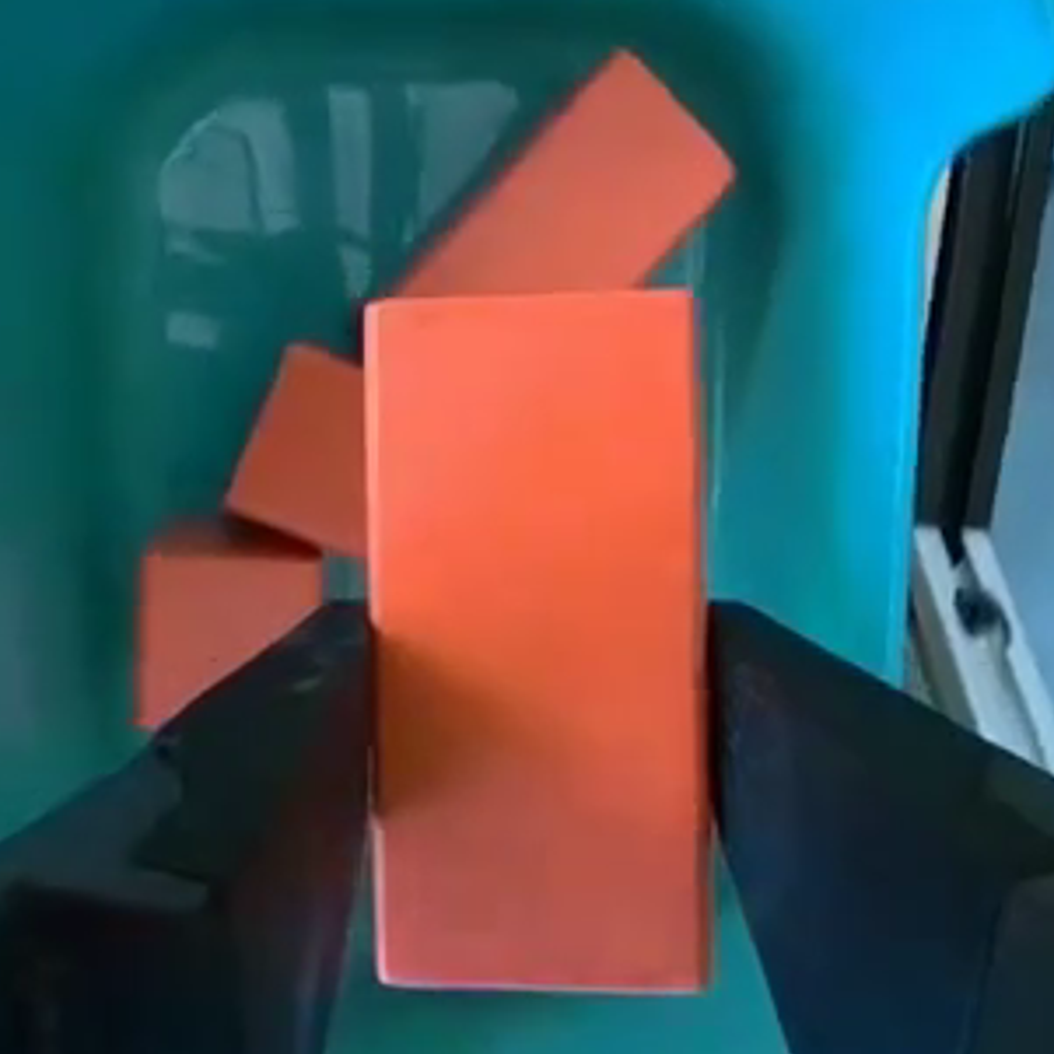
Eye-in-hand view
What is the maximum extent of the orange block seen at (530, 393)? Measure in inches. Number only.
2.3

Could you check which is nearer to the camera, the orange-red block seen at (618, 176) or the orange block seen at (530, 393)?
orange block

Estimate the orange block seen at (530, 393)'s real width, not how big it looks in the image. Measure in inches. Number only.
1.1

